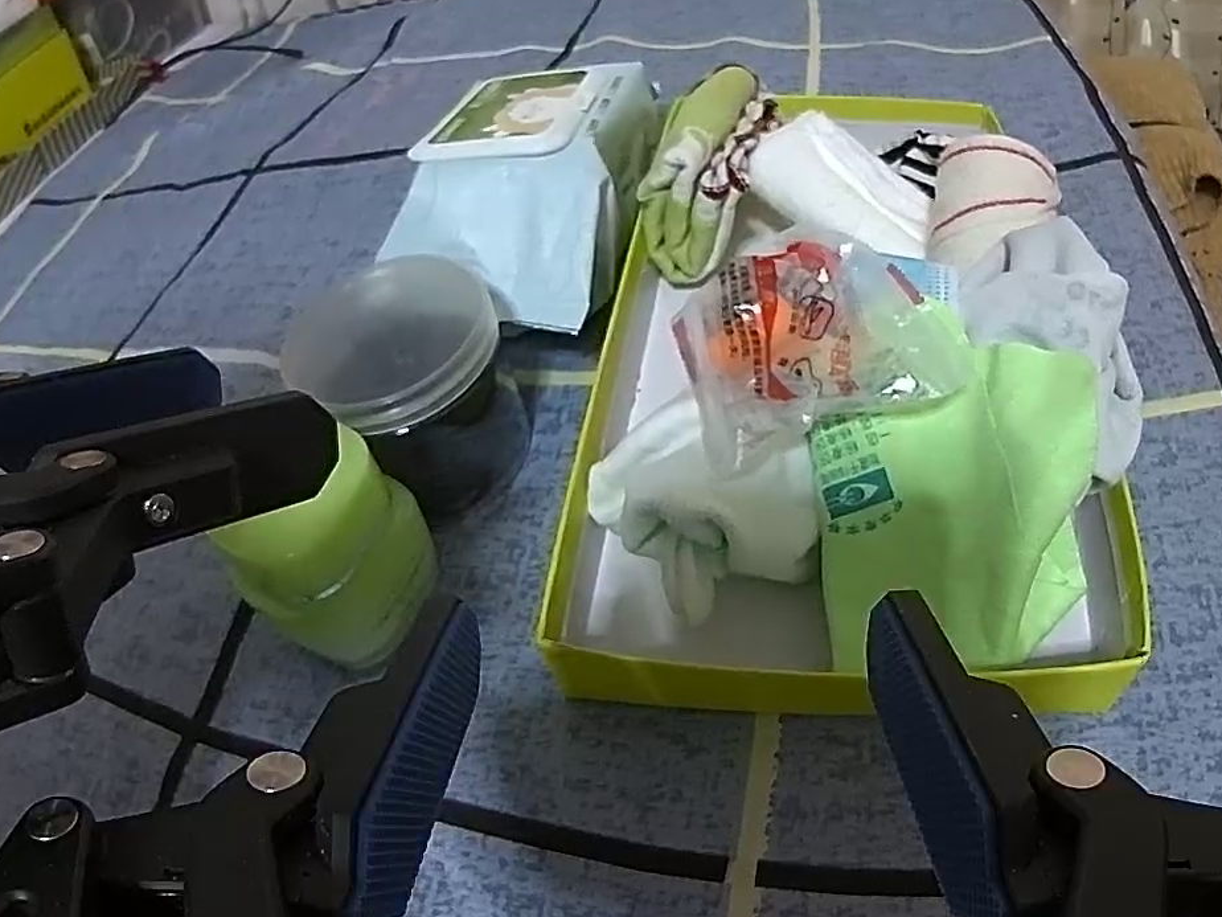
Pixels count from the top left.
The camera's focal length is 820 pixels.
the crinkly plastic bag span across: 0.049 meters.
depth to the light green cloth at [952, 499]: 0.202 meters.
